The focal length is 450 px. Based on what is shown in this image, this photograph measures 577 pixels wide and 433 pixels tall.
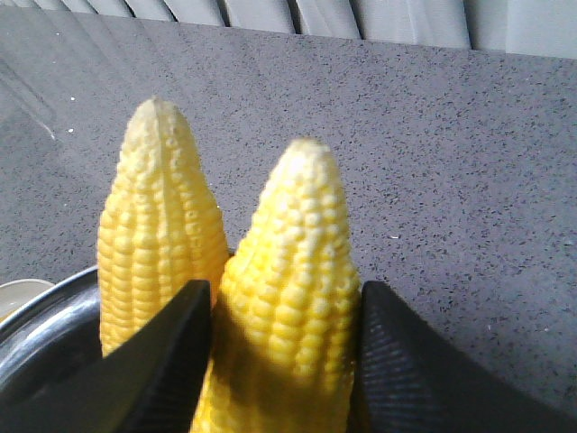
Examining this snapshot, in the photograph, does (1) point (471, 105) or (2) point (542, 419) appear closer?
(2) point (542, 419)

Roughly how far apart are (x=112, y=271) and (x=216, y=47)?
485 millimetres

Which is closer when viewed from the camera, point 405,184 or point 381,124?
point 405,184

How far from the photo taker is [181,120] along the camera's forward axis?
0.119 metres

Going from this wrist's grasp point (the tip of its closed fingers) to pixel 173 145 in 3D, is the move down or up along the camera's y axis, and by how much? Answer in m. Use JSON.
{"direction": "up", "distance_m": 0.045}

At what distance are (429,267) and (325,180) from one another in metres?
0.207

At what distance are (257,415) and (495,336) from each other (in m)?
0.184

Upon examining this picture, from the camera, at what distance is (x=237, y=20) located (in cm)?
53.5

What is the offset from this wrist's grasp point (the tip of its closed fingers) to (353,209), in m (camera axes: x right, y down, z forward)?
(0.048, -0.026, 0.213)

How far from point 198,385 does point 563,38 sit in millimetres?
345

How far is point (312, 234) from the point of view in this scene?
9.7cm

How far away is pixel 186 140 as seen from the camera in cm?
11.8

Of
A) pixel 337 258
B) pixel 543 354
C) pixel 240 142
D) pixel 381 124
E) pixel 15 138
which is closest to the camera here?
pixel 337 258

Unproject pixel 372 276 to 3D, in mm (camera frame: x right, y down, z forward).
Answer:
(56, 49, 299)

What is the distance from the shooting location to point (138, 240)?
116 millimetres

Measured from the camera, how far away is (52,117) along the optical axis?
62.6 cm

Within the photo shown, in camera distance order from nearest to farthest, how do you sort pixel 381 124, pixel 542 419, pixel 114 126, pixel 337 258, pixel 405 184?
pixel 542 419, pixel 337 258, pixel 405 184, pixel 381 124, pixel 114 126

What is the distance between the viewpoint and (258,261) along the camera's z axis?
0.101 meters

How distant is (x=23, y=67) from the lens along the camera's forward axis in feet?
2.593

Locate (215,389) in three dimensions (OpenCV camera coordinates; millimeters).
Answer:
(-18, 46, 110)

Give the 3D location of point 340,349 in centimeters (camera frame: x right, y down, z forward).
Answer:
(1.2, 3.4, 10.4)

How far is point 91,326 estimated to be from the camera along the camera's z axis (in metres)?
0.198

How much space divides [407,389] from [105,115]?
56.8 centimetres

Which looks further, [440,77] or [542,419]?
[440,77]

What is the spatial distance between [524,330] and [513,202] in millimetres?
85

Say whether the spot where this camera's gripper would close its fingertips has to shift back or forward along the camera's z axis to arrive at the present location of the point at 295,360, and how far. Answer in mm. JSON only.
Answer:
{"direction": "back", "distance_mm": 19}

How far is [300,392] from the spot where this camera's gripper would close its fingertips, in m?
0.022
